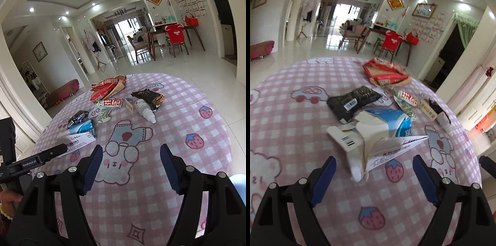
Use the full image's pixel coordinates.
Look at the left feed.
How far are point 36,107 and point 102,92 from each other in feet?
5.77

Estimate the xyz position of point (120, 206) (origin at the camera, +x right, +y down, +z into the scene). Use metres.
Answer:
(-0.006, 0.112, 0.127)

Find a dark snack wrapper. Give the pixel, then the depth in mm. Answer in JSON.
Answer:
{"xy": [152, 98], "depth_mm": 228}

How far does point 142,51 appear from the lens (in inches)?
107.16

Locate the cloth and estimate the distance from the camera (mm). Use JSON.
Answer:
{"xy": [187, 117], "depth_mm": 180}

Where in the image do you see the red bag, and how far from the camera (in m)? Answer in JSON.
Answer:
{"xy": [106, 89], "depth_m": 0.327}

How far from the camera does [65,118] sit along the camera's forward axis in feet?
1.31

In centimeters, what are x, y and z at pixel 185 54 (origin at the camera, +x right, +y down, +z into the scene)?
(148.1, -166.1, 218.5)

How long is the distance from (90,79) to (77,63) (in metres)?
0.73

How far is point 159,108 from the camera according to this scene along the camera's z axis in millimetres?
225

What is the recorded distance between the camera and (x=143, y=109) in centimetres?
21.4

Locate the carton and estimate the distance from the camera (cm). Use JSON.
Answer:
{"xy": [81, 132], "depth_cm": 25.2}

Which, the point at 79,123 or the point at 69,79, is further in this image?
the point at 69,79

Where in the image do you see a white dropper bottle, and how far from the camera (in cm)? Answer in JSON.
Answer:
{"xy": [146, 110], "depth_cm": 21.2}

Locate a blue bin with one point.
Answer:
(242, 191)

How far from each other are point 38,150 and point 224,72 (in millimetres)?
2325

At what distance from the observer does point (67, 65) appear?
260.5cm

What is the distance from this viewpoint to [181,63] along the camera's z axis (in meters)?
1.91

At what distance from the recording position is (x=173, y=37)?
6.173 ft

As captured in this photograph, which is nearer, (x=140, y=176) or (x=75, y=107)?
(x=140, y=176)

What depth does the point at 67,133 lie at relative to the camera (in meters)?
0.25

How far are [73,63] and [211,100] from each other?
124.29 inches

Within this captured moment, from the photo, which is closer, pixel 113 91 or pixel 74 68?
pixel 113 91
